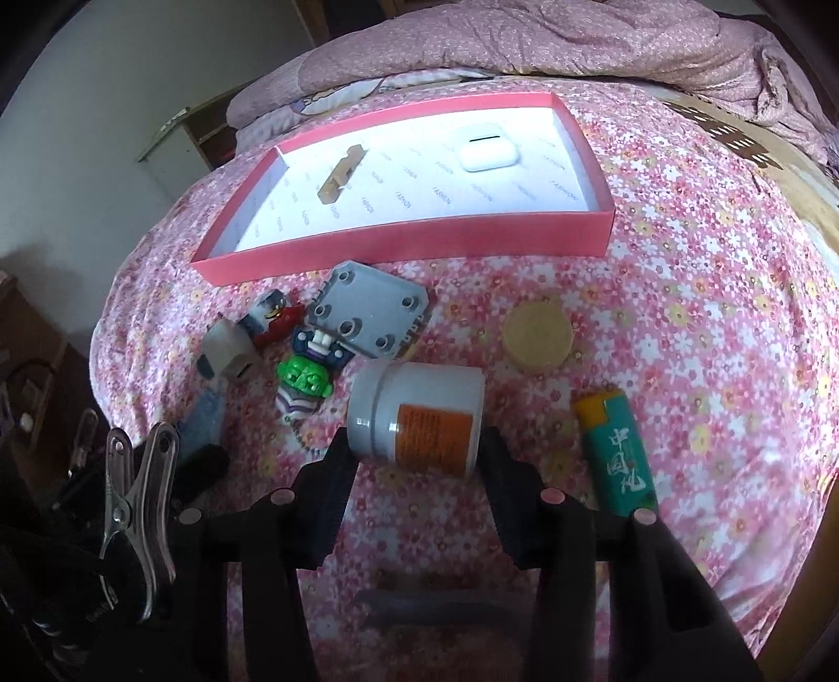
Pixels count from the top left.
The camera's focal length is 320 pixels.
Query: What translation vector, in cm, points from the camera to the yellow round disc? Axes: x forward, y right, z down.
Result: (13.0, 5.0, -0.7)
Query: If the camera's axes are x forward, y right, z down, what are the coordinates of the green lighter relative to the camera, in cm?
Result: (10.2, 7.5, 3.7)
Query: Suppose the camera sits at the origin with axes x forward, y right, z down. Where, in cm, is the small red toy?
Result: (16.8, -8.2, -2.0)
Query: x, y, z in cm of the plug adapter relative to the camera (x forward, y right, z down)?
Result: (15.7, -10.4, -0.2)
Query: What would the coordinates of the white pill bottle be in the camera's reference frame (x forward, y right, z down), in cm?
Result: (9.7, 0.0, 1.9)
